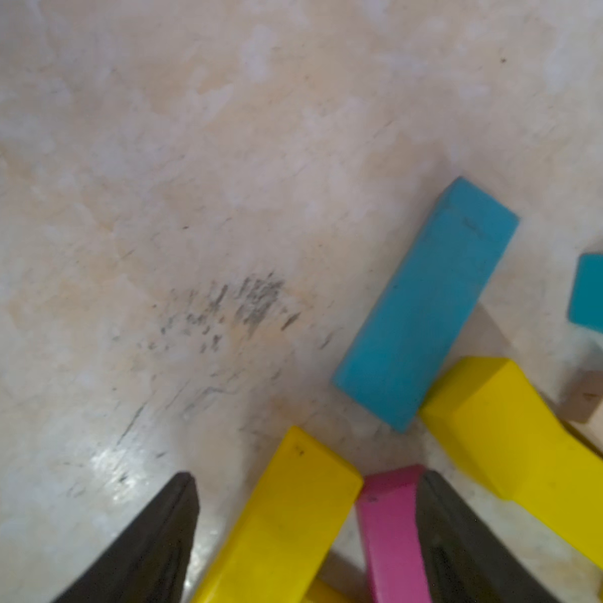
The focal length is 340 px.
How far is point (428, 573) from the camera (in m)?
0.086
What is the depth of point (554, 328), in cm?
14.2
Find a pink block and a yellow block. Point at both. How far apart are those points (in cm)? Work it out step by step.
Pink block: at (388, 521), depth ≈ 11.4 cm
Yellow block: at (275, 521), depth ≈ 11.1 cm
Offset across the image ≈ 3.8 cm
Depth offset = 11.4 - 11.1 = 0.3 cm
Distance = sqrt(offset across the image^2 + depth offset^2) = sqrt(3.8^2 + 0.3^2) = 3.8 cm
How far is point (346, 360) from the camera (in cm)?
12.2
